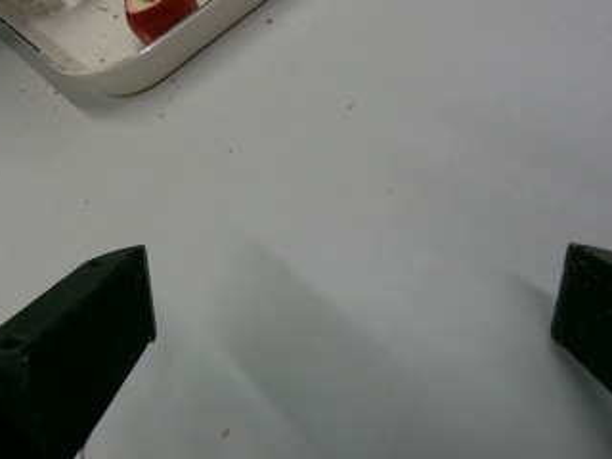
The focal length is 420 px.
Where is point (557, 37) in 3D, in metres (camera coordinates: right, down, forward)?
(0.089, -0.068, 0.145)

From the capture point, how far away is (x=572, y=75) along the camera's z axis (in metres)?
0.135

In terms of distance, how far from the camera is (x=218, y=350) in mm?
113

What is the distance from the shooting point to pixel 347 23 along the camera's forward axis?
17.5cm

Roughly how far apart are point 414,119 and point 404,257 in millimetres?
52

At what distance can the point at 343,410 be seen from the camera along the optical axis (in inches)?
3.87

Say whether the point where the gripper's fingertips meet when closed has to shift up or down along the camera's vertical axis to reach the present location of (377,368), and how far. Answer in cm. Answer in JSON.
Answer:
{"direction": "down", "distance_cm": 2.8}

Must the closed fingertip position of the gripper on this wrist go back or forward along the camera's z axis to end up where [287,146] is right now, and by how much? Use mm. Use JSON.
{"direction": "forward", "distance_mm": 34}

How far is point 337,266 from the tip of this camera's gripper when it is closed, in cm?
0.7

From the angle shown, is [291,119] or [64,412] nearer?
[64,412]

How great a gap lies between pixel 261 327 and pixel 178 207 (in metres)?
0.055

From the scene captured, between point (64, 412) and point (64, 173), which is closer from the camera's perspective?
point (64, 412)

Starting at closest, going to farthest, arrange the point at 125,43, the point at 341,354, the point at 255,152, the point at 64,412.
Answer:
the point at 64,412 → the point at 341,354 → the point at 255,152 → the point at 125,43

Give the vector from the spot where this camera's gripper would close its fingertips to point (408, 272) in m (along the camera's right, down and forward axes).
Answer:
(0.017, 0.005, 0.000)

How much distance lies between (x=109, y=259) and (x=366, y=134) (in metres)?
0.092

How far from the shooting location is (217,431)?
102 mm

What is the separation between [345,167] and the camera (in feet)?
0.446

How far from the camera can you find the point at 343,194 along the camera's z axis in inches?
5.14

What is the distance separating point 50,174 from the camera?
16.6cm

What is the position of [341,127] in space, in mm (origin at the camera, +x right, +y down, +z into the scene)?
(12, -36, 145)

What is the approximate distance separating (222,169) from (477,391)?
0.105m

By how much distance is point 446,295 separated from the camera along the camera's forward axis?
10.7 centimetres

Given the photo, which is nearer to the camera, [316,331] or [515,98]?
[316,331]

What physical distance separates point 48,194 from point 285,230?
0.099 m

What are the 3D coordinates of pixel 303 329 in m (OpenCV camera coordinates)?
(-0.001, 0.027, 0.111)

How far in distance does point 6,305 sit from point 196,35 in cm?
12.5

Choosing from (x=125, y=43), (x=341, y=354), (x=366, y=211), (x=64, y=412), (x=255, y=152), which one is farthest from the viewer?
(x=125, y=43)
